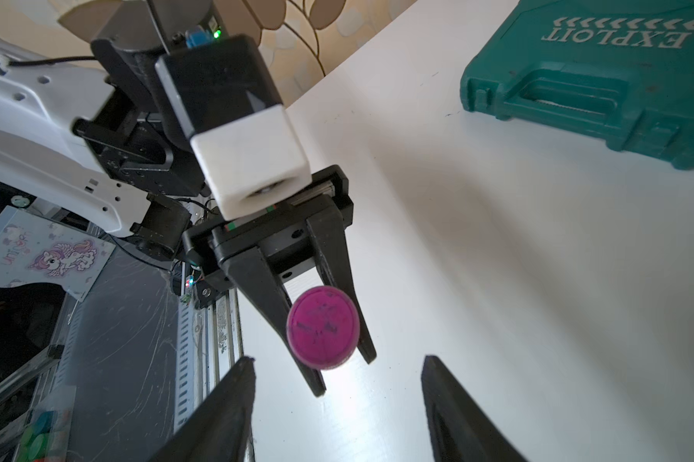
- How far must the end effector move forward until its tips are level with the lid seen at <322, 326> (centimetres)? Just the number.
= 2.8
